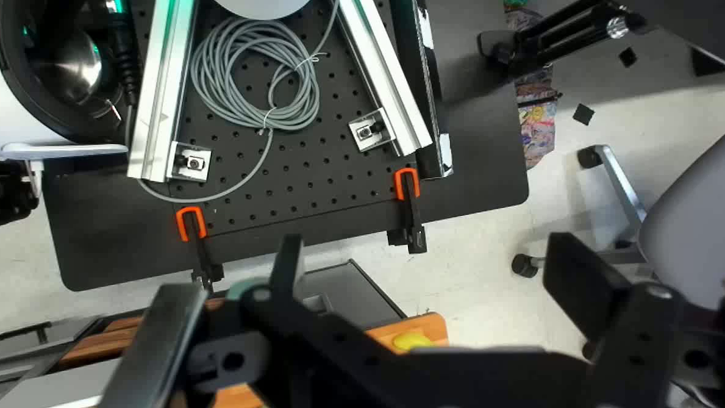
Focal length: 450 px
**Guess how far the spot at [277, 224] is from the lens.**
around 547 millimeters

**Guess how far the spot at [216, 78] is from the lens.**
around 510 millimeters

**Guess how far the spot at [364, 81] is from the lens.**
around 545 millimeters

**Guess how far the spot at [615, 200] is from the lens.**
around 1419 millimeters

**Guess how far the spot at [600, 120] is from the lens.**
around 1395 millimeters

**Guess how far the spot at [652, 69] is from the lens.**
around 1416 millimeters

